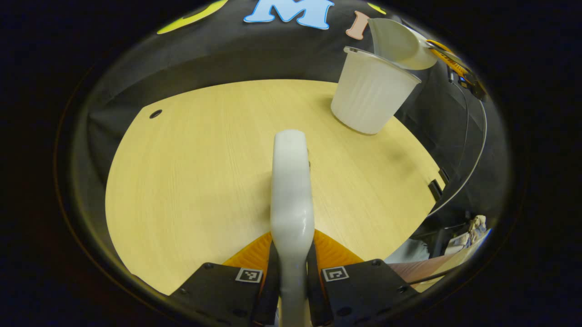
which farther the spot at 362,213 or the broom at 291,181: the spot at 362,213
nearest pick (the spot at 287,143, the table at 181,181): the spot at 287,143
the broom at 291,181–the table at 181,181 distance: 25 centimetres
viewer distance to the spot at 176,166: 25 centimetres
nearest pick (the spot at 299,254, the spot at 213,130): the spot at 299,254
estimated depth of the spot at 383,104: 29 centimetres
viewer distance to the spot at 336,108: 40 centimetres
